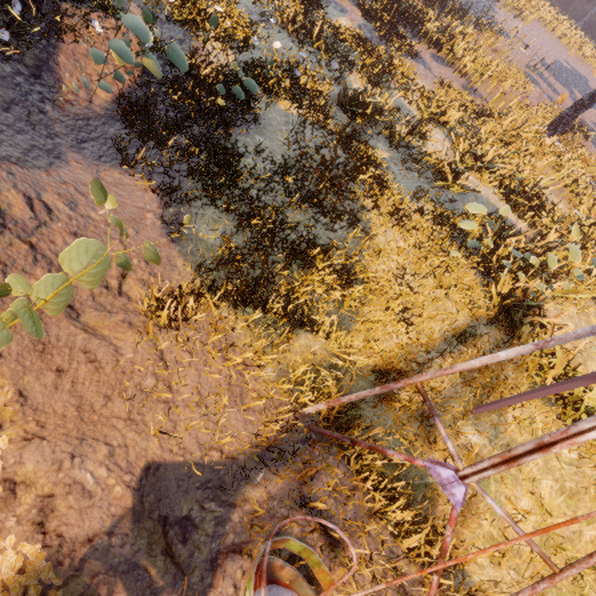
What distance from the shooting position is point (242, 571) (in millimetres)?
4973

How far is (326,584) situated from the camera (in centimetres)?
455

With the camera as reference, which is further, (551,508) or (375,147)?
(375,147)

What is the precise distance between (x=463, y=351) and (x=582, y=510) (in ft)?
10.0

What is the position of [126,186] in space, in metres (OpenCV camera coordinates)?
(-3.27, -2.13, 7.78)

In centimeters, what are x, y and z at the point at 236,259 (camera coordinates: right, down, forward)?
(-119, -75, 805)

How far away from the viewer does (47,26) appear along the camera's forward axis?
7.74 meters

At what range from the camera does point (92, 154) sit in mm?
7747

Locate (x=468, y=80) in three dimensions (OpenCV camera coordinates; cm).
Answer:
(880, -1136, 2253)

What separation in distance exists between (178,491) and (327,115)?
10806mm

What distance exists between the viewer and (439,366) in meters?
8.63

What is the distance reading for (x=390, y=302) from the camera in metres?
9.31

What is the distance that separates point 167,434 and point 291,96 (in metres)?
9.62

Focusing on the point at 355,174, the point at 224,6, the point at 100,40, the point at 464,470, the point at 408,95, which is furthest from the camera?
the point at 408,95

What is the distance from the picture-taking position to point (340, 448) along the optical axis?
639 cm

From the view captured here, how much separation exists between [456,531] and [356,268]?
4.97 m

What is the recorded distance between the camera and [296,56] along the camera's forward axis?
13.7 m

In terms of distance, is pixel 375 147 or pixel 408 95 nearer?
pixel 375 147

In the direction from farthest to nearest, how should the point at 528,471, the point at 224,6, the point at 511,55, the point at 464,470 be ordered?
the point at 511,55, the point at 224,6, the point at 528,471, the point at 464,470

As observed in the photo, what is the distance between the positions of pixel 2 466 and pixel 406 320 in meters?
7.30

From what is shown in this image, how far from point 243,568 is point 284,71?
12.3 meters

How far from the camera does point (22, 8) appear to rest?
755cm

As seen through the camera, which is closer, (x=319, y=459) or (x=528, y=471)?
(x=319, y=459)
